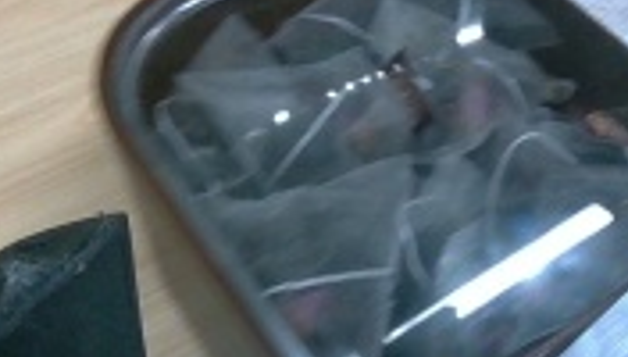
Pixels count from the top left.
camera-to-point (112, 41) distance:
7.4 in.
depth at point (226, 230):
6.5 in.
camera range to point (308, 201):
6.8 in.
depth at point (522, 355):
5.9 in.
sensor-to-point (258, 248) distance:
6.3 in.
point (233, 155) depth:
7.1 in.
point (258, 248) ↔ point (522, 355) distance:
2.3 in.
